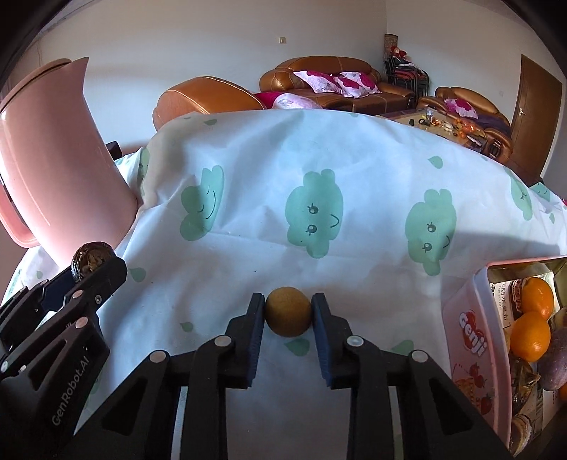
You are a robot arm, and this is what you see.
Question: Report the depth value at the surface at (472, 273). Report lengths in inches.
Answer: 4.9 in

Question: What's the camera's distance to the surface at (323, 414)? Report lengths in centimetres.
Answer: 8.5 cm

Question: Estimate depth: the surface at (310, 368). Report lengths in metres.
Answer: 0.103 m

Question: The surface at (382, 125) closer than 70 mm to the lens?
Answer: nope

